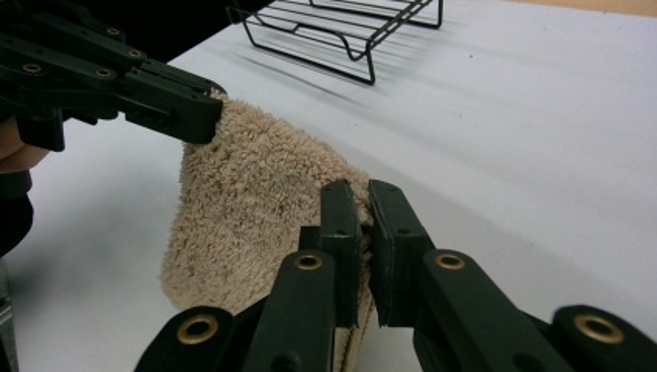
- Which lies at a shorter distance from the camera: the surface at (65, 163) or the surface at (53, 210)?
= surface at (53, 210)
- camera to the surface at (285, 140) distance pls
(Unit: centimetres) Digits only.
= 13.9
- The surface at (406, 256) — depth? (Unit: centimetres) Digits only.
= 7.6
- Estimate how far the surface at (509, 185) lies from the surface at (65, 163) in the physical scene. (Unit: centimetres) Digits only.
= 41.3
